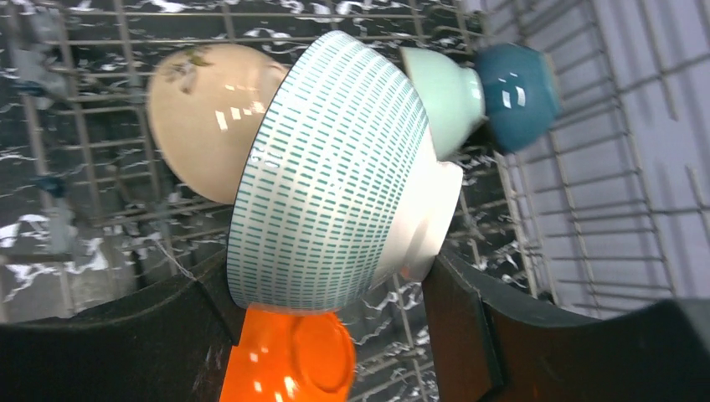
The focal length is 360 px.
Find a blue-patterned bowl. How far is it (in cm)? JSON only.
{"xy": [348, 192], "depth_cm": 10.4}
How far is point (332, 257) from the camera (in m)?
0.110
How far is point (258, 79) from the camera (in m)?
0.230
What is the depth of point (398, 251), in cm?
12.4
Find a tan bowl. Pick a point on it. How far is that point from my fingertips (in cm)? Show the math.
Where the fingertips would meet: pixel (336, 247), depth ≈ 14.9 cm
Tan bowl: pixel (213, 85), depth ≈ 22.0 cm
Ahead = object depth − fingertip depth = 22.0 − 14.9 = 7.1 cm
Right of the fingertips ≈ -7.9 cm
Down from the fingertips ≈ -9.0 cm
Straight-line distance = √(ahead² + right² + down²) = √(7.1² + (-7.9)² + (-9.0)²) = 13.9 cm
